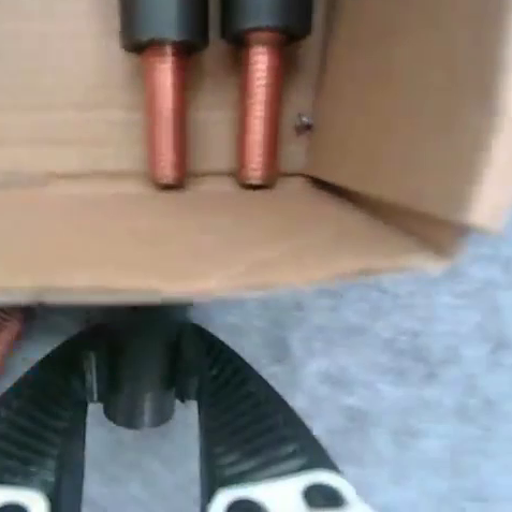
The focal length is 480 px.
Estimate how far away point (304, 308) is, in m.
0.117
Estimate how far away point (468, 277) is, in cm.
11.2
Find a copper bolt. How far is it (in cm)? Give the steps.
Position in the image: (263, 50)
Edges: (256, 187), (265, 31)
Span in the image = sqrt((265 - 256)^2 + (187 - 31)^2) = 156 px
Real span ≈ 3.0 cm
Distance = focal length * real span / span in the image = 480 * 3.0 / 156 = 9.2 cm
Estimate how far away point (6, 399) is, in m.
0.094
